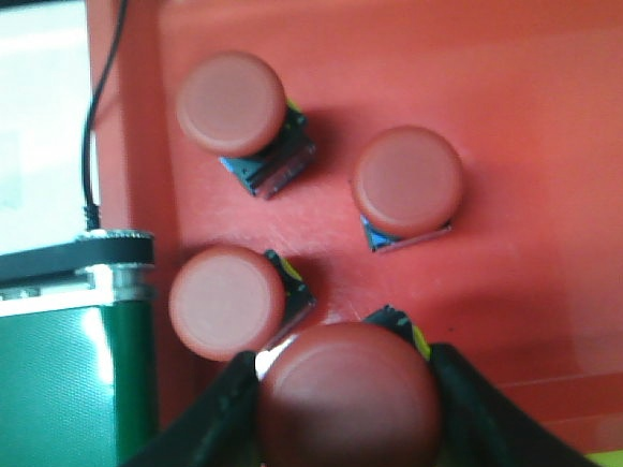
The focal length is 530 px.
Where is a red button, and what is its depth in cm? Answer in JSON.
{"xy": [232, 99], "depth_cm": 18.6}
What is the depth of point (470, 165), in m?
0.256
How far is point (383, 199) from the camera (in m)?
0.178
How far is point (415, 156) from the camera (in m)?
0.179
